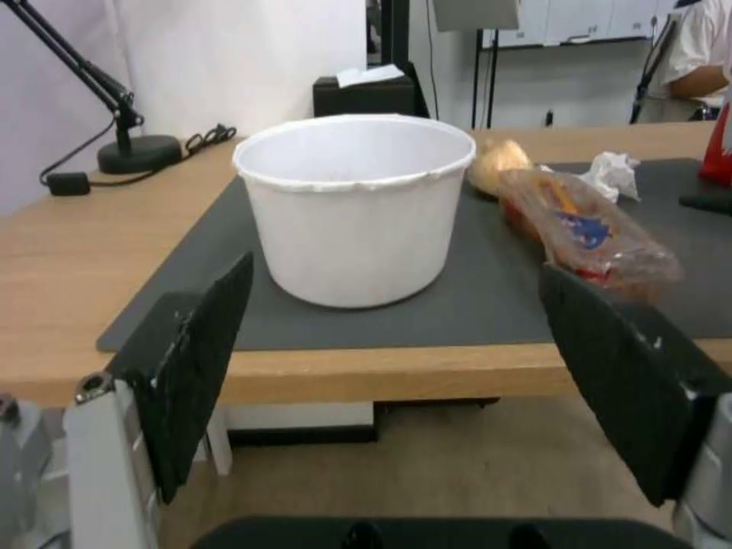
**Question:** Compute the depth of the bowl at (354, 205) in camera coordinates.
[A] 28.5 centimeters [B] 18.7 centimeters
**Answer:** A

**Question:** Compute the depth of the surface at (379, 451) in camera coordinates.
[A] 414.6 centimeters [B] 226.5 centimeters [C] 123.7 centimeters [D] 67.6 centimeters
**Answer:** C

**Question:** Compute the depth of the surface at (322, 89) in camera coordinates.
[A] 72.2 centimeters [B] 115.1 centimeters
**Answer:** A

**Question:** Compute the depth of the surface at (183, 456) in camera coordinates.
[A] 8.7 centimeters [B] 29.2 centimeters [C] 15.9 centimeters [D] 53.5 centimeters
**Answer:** A

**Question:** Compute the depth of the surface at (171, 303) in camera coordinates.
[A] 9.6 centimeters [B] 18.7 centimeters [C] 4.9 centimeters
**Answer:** A

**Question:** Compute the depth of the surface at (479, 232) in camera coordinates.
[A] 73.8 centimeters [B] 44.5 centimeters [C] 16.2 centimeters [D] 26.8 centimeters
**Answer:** B

